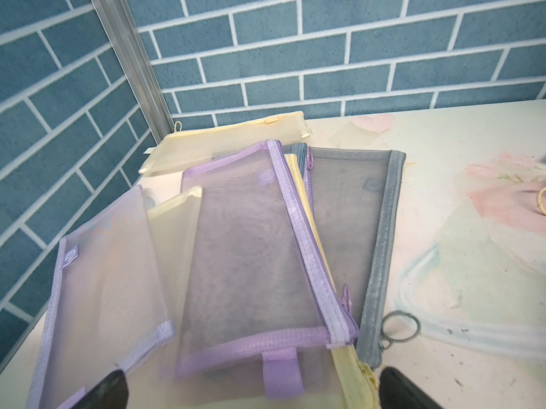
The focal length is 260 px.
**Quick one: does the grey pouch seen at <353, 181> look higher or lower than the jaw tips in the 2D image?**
Higher

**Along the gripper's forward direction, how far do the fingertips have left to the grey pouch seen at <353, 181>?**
20.6 centimetres

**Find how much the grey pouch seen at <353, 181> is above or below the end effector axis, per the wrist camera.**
Up: 0.4 centimetres

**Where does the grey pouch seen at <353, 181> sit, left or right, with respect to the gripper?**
Right

